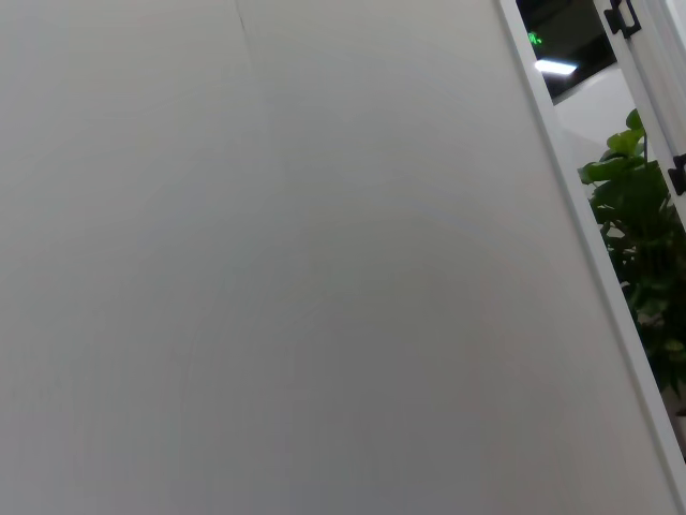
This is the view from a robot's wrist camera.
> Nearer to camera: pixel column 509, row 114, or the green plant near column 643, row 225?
Of pixel column 509, row 114 and the green plant near column 643, row 225, nearest the camera position is pixel column 509, row 114.
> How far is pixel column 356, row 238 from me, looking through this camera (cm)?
The depth of pixel column 356, row 238 is 51.1 cm.
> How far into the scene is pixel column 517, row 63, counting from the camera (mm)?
The camera is separated from pixel column 517, row 63 by 720 mm.
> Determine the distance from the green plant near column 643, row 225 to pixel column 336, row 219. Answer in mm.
The direct distance between the green plant near column 643, row 225 and pixel column 336, row 219 works out to 1459 mm.
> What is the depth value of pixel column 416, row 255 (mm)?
The estimated depth of pixel column 416, row 255 from the camera is 549 mm.
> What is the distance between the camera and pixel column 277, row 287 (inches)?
The z-distance from the camera to pixel column 277, row 287 is 17.9 in.
